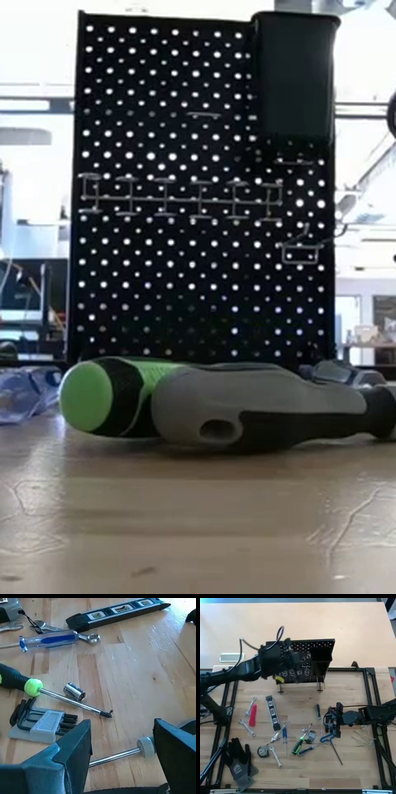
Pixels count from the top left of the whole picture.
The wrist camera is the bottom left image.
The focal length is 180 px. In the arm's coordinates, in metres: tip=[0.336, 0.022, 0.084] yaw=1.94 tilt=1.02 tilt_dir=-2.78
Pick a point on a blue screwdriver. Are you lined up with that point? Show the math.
Blue screwdriver: at (47, 640)
Going straight down, the gripper lands at: (117, 769)
Gap right in the picture: about -0.109 m
Gap up in the picture: about 0.198 m
Picture right, in the arm's axes = (cos(yaw), sin(yaw)) = (cos(1.94), sin(1.94)) = (-0.361, 0.933)
Picture up, in the arm's axes = (-sin(yaw), cos(yaw)) = (-0.933, -0.361)
Move = gap right * picture right + gap up * picture up = -0.109 * (-0.361, 0.933) + 0.198 * (-0.933, -0.361) = (-0.145, -0.173) m
Target = tip + move = (0.336, 0.022) + (-0.145, -0.173) = (0.191, -0.151) m
Length of the move = sqrt((-0.145)^2 + (-0.173)^2) = 0.226 m
Lined up (within 0.02 m)? 0.226 >= 0.02, so no
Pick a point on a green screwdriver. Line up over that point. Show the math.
Green screwdriver: at (4, 676)
Going straight down, the gripper lands at: (117, 769)
Gap right in the picture: about -0.145 m
Gap up in the picture: about 0.108 m
Picture right, in the arm's axes = (cos(yaw), sin(yaw)) = (cos(1.94), sin(1.94)) = (-0.361, 0.933)
Picture up, in the arm's axes = (-sin(yaw), cos(yaw)) = (-0.933, -0.361)
Move = gap right * picture right + gap up * picture up = -0.145 * (-0.361, 0.933) + 0.108 * (-0.933, -0.361) = (-0.048, -0.174) m
Target = tip + move = (0.336, 0.022) + (-0.048, -0.174) = (0.288, -0.152) m
Length of the move = sqrt((-0.048)^2 + (-0.174)^2) = 0.180 m
Lined up before moving (within 0.02 m)? 0.180 >= 0.02, so no
